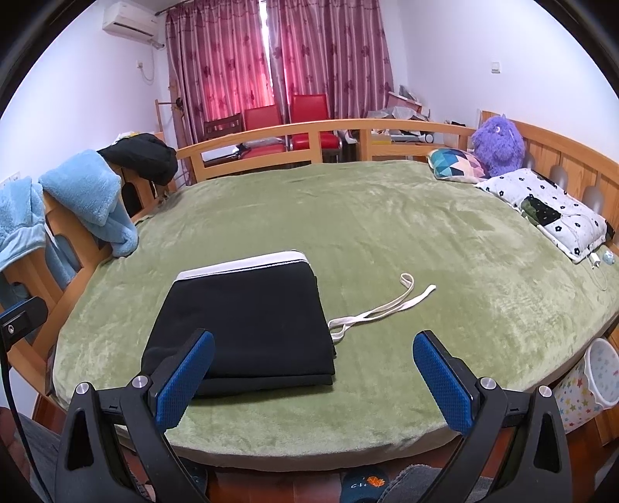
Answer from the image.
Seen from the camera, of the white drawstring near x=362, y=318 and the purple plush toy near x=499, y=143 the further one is the purple plush toy.
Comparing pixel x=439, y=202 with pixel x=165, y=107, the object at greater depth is pixel x=165, y=107.
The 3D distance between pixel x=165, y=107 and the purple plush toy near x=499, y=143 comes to 2.92 m.
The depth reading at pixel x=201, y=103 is 1.90 m.
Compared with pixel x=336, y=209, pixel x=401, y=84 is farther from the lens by 1.02 m.
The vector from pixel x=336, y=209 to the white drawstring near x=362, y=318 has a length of 0.46 m.
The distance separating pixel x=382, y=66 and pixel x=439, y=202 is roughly 2.20 m.
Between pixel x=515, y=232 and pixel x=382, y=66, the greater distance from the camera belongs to pixel x=382, y=66.
